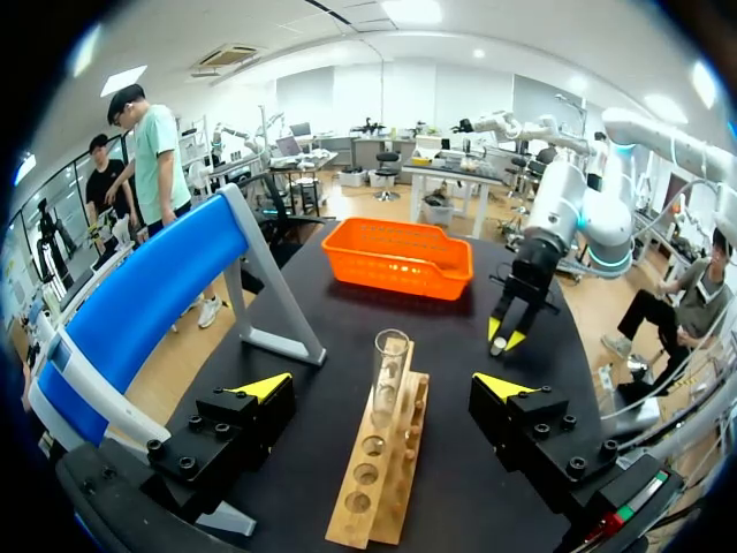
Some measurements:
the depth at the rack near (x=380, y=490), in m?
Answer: 0.159
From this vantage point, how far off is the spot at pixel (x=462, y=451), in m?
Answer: 0.251
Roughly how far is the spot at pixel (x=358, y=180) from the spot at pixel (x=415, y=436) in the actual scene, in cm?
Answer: 369.7
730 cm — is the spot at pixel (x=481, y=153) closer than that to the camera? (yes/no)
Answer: yes
